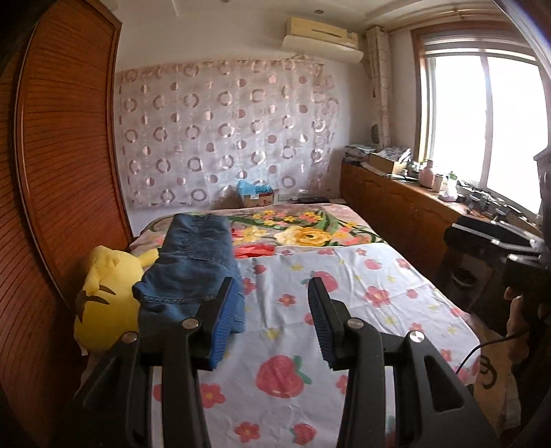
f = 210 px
**How far off is the surface at (321, 189) from whoever took this picture?**
~2.30 meters

**Now find how far the surface at (321, 189) is from the surface at (415, 148).**
~1.14 meters

**How far back from the lens is the surface at (415, 148)?**
~1.60 meters

**How far back from the lens is the surface at (387, 355)?**
~0.06 meters

**How much farther from the camera is the surface at (347, 148) than the surface at (192, 246)?**
~1.74 meters

**The surface at (359, 86) from the surface at (385, 115), distance?**
~0.51 meters

